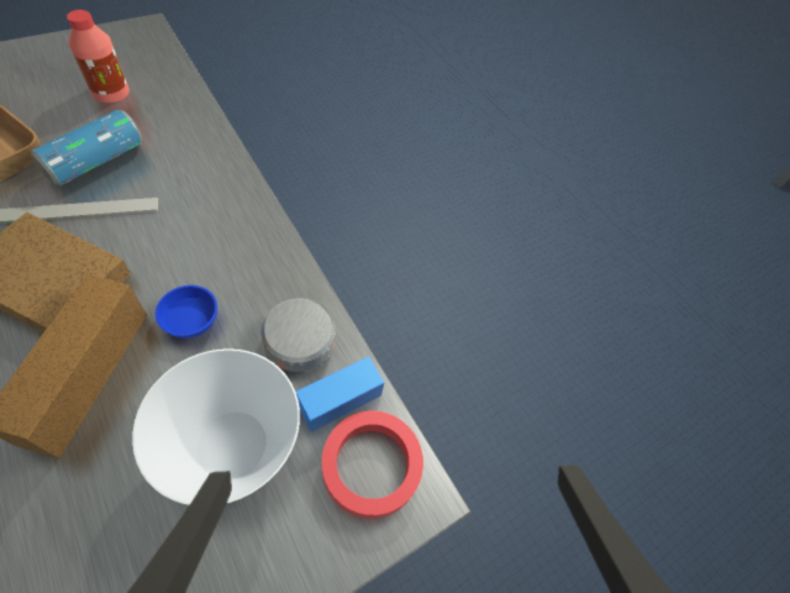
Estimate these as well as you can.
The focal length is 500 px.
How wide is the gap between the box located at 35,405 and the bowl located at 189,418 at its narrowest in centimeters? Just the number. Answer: 8.6
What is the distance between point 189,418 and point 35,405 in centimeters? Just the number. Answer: 13.6
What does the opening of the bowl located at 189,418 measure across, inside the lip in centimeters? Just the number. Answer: 14.6
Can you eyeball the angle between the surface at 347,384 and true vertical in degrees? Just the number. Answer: 90
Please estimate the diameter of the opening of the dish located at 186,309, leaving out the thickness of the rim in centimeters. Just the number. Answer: 6.5
